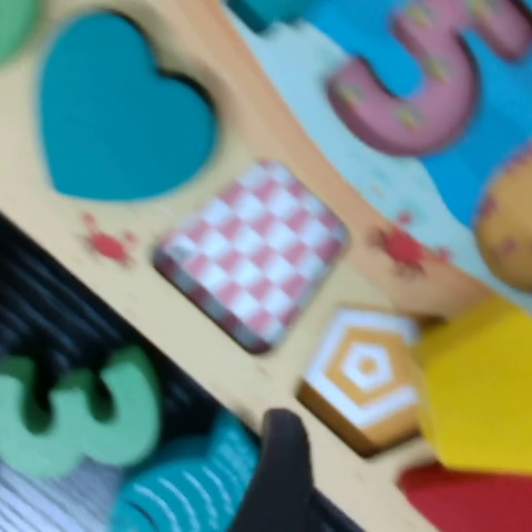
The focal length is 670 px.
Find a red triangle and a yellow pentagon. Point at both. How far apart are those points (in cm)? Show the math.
Red triangle: pixel (459, 501), depth ~ 13.6 cm
Yellow pentagon: pixel (488, 365), depth ~ 12.1 cm
Difference across the image ~ 3.0 cm
Depth difference = 13.6 - 12.1 = 1.5 cm
Straight-line distance = sqrt(difference across the image**2 + depth difference**2) = sqrt(3.0**2 + 1.5**2) = 3.4 cm
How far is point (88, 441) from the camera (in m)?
0.137
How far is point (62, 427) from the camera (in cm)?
13.6
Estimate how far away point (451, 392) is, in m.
0.122
